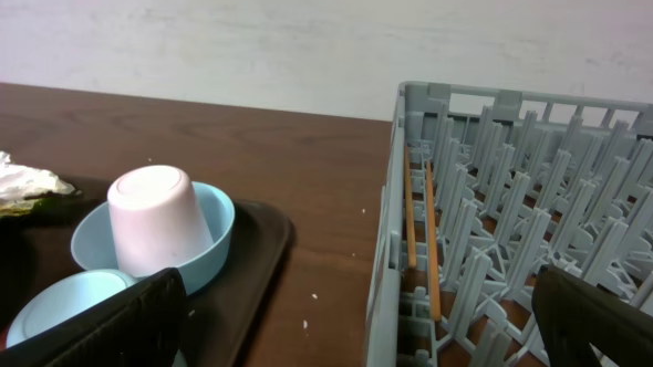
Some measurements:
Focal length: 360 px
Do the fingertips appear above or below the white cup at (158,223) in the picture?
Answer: below
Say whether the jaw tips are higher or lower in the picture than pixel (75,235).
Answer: lower
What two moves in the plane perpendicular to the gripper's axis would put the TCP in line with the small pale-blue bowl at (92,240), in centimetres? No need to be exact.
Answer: 20 left / 10 down
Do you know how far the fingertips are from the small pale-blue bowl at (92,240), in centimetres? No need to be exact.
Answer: 27
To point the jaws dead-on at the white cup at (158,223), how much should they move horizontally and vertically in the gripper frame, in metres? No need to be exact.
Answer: 0.14 left / 0.07 down
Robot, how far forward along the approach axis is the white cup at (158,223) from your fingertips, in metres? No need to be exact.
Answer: 0.14
